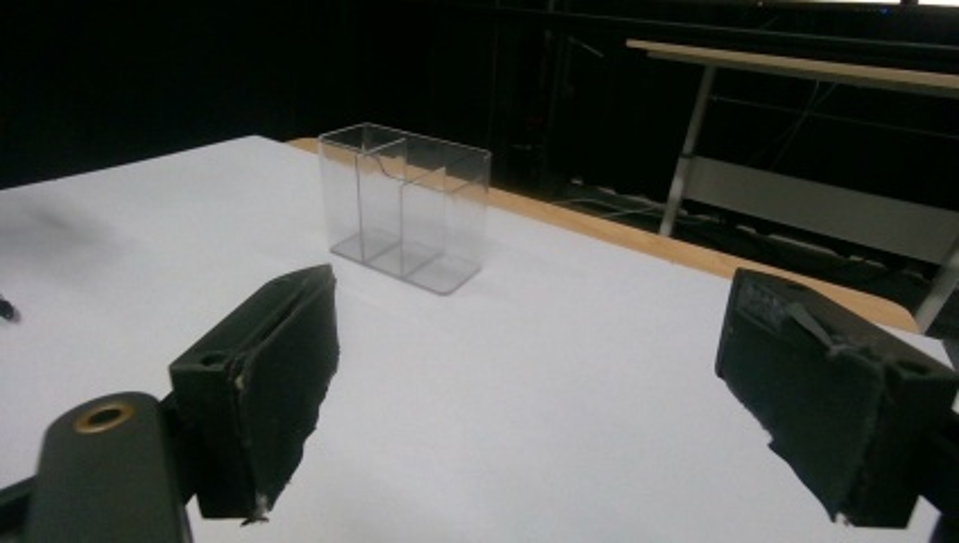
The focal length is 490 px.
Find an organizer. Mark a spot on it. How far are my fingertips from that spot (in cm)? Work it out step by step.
Where the fingertips would meet: pixel (517, 300), depth ≈ 11.2 cm
Organizer: pixel (390, 209), depth ≈ 36.7 cm
Ahead = object depth − fingertip depth = 36.7 − 11.2 = 25.5 cm
Right of the fingertips ≈ -7.5 cm
Down from the fingertips ≈ -5.3 cm
Distance = √(ahead² + right² + down²) = √(25.5² + (-7.5)² + (-5.3)²) = 27.1 cm
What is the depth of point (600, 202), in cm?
211.3
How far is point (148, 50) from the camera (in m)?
0.899
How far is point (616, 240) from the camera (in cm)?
52.7
